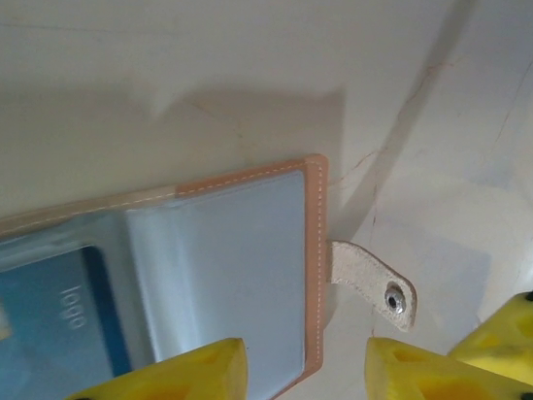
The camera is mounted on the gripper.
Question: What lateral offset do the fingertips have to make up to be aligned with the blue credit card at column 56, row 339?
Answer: left 2.4 inches

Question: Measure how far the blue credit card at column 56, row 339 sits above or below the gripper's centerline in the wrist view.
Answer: up 0.2 inches

